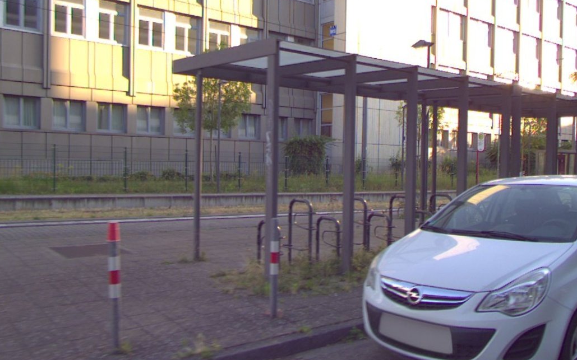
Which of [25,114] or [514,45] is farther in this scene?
[514,45]

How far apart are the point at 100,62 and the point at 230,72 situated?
2288cm

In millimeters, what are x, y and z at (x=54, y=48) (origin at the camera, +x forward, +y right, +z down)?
(27586, -11606, -6293)

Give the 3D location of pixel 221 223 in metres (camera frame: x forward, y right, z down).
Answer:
(10.95, -1.31, 0.82)

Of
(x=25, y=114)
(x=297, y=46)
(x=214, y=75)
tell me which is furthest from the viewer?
(x=25, y=114)

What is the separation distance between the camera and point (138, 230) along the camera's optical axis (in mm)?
9608

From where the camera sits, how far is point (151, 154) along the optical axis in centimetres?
3091

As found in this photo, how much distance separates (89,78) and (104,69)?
1.00m

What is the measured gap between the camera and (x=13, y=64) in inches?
1042

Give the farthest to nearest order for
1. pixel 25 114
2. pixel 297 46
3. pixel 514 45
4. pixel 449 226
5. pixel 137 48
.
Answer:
pixel 514 45, pixel 137 48, pixel 25 114, pixel 297 46, pixel 449 226

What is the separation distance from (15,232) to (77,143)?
20.8 m

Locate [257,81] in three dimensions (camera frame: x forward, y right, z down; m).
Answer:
(8.92, -0.50, -1.53)

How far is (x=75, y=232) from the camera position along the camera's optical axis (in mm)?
9164

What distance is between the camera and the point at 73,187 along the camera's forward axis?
66.4 ft

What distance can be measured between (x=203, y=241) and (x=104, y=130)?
73.3ft

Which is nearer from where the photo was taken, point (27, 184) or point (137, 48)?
point (27, 184)

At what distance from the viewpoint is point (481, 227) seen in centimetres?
453

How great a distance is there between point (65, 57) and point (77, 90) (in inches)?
64.7

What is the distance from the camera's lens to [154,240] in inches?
346

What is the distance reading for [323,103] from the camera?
38.8 meters

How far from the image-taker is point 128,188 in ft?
72.6

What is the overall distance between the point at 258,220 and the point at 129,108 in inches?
809

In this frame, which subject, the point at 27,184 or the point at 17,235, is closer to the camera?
the point at 17,235
